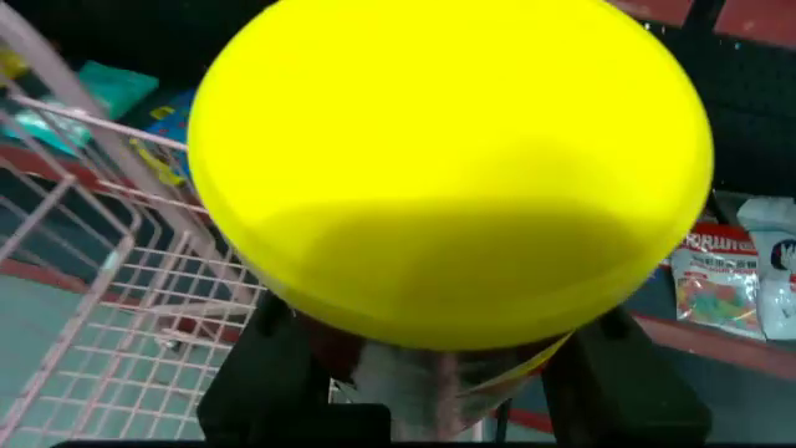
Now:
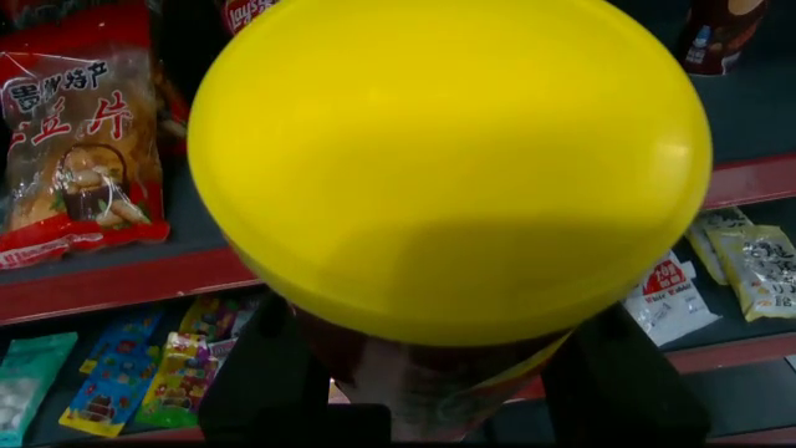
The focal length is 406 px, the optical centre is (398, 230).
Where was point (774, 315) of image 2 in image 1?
out of view
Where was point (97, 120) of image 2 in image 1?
out of view
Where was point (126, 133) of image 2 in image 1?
out of view
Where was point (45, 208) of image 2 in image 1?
out of view
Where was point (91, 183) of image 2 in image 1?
out of view
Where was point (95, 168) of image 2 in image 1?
out of view
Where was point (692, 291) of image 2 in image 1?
out of view
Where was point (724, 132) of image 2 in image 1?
out of view
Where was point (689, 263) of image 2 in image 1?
out of view
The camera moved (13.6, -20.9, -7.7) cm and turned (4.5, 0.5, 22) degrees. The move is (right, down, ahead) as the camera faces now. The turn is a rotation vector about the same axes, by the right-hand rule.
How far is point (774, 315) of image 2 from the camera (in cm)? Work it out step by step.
Match in image 1: out of view, so can't triangulate
Estimated depth ≈ 65.2 cm
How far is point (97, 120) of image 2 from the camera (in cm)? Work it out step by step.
Match in image 1: out of view, so can't triangulate
Estimated depth ≈ 38.1 cm
